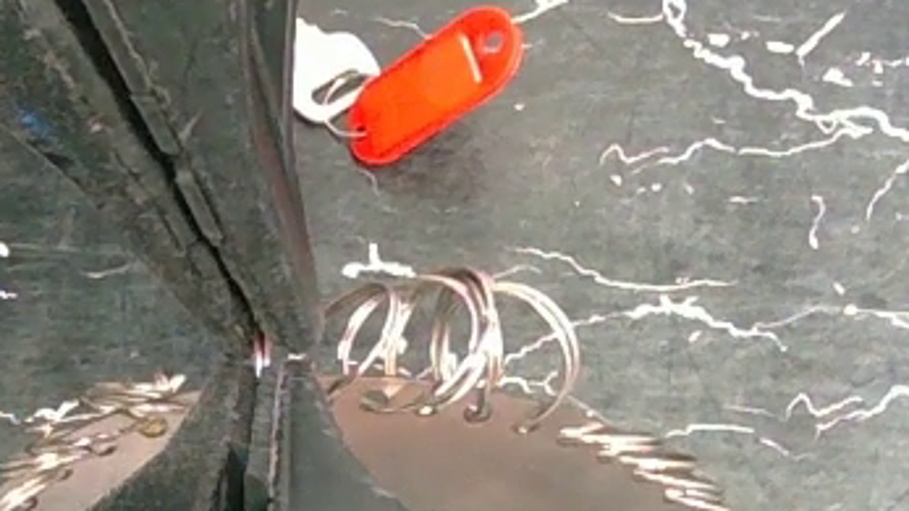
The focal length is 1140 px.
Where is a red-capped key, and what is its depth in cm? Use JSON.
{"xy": [451, 74], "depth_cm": 25.6}
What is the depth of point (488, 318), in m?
0.25
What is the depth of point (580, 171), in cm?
27.0
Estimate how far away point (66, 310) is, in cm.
26.0
